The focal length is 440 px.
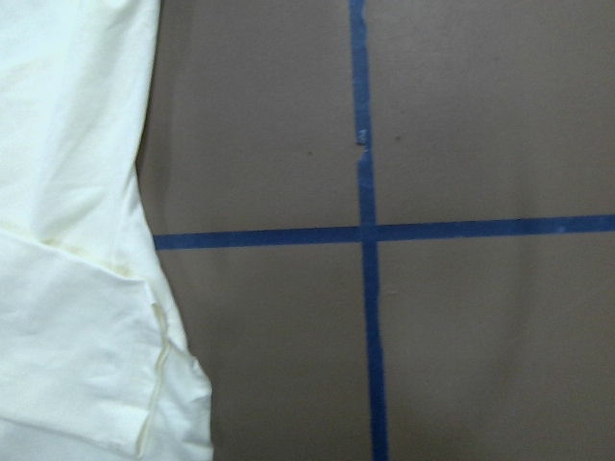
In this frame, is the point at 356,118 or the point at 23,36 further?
the point at 23,36

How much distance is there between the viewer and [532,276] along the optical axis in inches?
10.33

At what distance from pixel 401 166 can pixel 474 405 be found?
151 millimetres

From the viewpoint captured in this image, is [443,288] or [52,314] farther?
[52,314]

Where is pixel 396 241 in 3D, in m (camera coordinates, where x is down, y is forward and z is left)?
(0.008, 0.271, -0.053)

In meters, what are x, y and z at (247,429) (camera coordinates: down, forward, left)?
(0.128, 0.282, 0.039)

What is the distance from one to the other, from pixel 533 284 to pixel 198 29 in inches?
10.23

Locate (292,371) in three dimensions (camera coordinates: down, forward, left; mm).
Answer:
(89, 279, 10)

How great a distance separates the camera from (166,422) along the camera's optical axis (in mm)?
286

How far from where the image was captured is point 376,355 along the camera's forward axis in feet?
0.90

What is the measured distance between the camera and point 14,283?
0.29 metres

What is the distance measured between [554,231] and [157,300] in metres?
0.24

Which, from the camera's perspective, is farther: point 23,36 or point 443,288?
point 23,36

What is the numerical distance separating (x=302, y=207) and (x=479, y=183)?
107 millimetres

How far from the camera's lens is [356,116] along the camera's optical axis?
27.3 centimetres

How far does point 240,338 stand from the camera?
283 millimetres

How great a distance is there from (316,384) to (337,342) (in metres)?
0.03

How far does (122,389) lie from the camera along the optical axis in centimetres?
28.9

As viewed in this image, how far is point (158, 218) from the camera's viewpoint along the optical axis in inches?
11.35

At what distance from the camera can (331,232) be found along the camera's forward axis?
0.903 feet

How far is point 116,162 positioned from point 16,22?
0.12 metres
